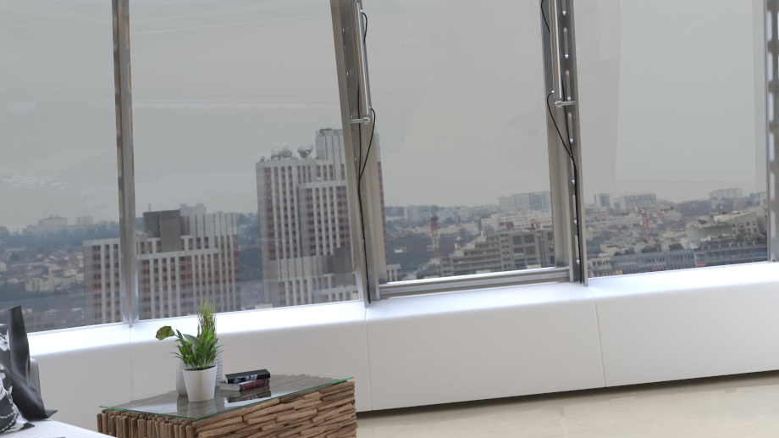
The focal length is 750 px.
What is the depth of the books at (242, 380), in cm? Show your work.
Endpoints: (219, 384), (269, 378)
True span ≈ 26.8 cm
Span in pixels = √((269 − 219)² + (384 − 378)²) = 50 px
Depth = focal length × true span ÷ span in pixels = 750 × 26.8 ÷ 50 = 402.0 cm
